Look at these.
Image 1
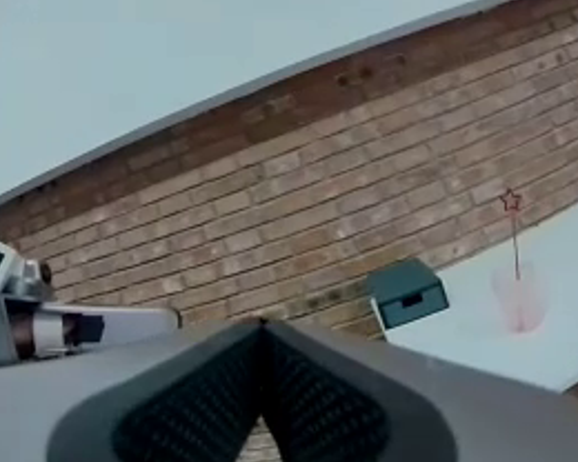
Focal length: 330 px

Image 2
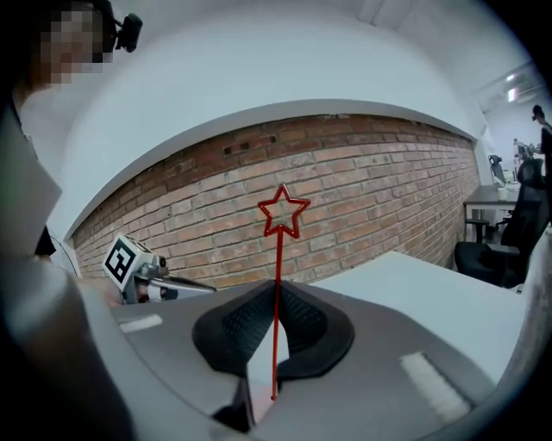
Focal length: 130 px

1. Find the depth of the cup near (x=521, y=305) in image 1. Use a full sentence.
The cup near (x=521, y=305) in image 1 sits 0.504 m from the camera.
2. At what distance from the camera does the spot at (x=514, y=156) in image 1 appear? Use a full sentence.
The scene depth at the spot at (x=514, y=156) in image 1 is 0.898 m.
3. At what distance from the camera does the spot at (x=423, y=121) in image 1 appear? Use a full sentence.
Along the camera's viewing axis, the spot at (x=423, y=121) in image 1 is 0.915 m out.
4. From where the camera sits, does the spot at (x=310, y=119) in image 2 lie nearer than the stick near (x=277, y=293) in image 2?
no
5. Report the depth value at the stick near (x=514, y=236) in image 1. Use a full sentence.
The photo places the stick near (x=514, y=236) in image 1 at a depth of 0.932 m.
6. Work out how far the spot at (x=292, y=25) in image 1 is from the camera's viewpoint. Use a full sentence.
Seen from the camera, the spot at (x=292, y=25) in image 1 lies at a depth of 0.784 m.
